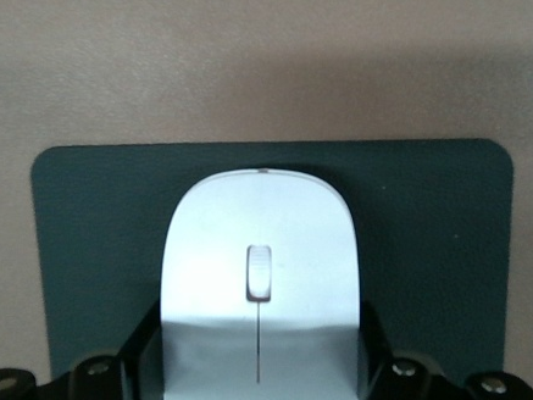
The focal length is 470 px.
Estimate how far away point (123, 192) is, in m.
0.162
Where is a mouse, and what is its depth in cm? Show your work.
Pixel: (260, 287)
Edge pixels: (160, 308), (359, 308)
Apparent size = 359 - 160 = 199 px
True size ≈ 6.0 cm
Depth = focal length * true size / apparent size = 470 * 6.0 / 199 = 14.2 cm
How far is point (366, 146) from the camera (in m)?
0.157
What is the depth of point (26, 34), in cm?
15.7
